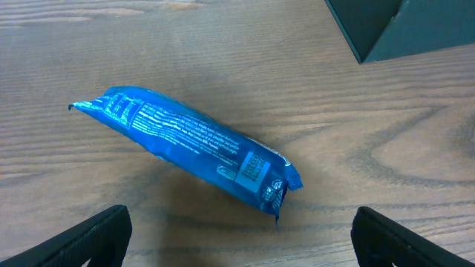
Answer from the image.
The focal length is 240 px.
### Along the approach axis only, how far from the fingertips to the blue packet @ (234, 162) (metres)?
0.069

